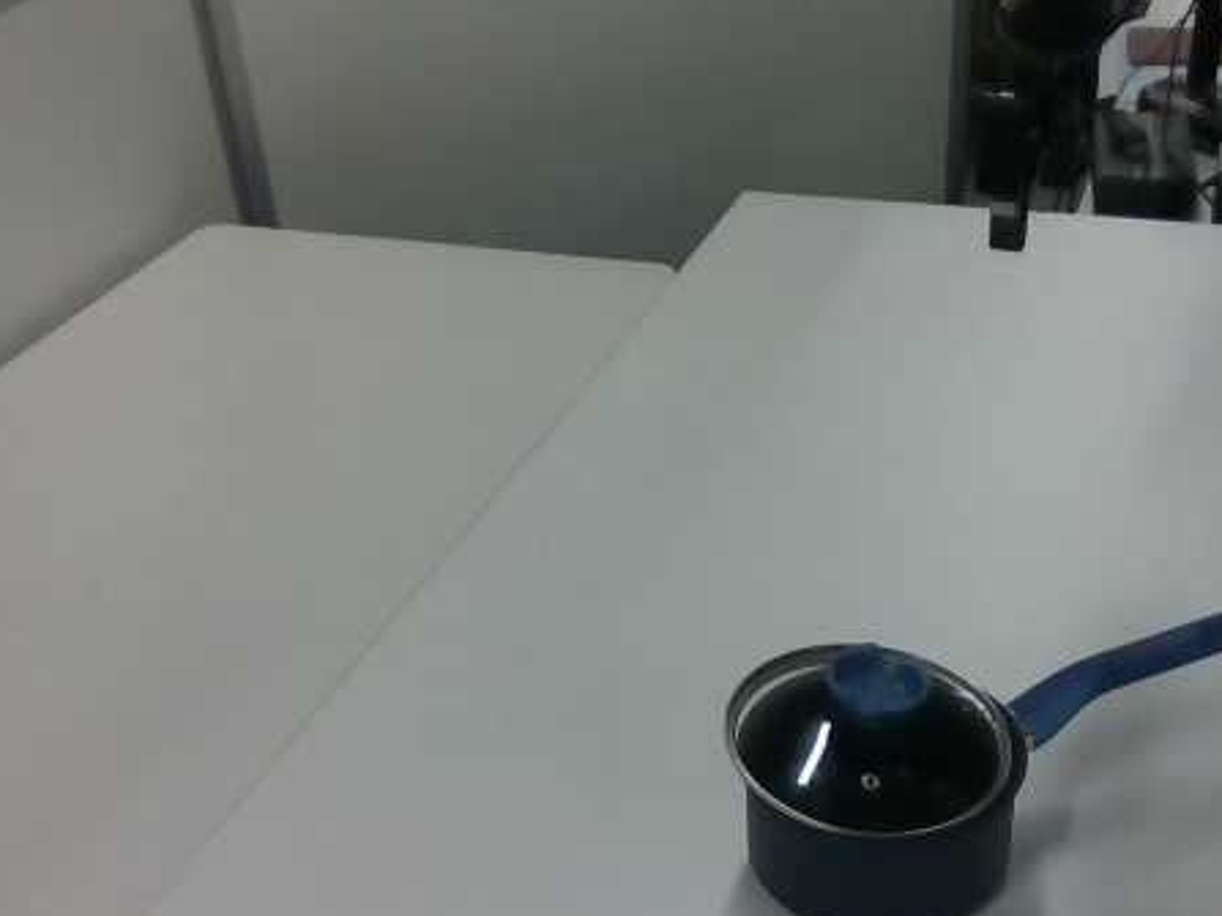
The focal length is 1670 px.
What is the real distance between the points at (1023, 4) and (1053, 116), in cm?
7.1
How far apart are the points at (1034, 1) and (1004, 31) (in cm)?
2.6
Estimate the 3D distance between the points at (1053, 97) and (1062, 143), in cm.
8.6
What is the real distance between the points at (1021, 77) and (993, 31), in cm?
3.1
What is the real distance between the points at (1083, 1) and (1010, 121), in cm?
7.5
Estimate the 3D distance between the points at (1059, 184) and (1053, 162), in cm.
1.5
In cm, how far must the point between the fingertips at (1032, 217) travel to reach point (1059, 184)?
4.4
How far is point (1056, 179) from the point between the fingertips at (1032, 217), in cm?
4.4
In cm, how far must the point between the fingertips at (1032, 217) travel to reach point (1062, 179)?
4.5
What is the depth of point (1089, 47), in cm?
95.8
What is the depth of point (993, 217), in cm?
101.1
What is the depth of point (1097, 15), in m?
0.949
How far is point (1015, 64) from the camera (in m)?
0.966
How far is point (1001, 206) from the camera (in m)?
1.004
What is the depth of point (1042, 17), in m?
0.943
